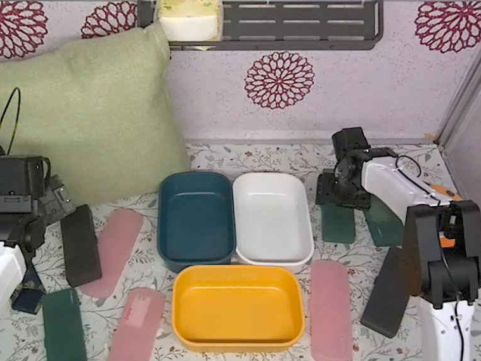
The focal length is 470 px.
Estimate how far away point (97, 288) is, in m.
0.96
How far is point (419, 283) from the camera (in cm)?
63.2
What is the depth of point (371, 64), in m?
1.12
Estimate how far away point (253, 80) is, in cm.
115.6
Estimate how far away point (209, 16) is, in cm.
91.6
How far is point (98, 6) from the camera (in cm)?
99.6
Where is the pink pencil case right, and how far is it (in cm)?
(331, 335), 90.8 cm
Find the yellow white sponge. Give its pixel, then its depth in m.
(190, 15), 0.917 m
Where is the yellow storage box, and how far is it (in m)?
(217, 308), 0.947 m
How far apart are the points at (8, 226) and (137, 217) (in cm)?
52.8
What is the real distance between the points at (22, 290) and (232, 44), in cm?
65.8
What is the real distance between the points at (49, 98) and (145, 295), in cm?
42.4
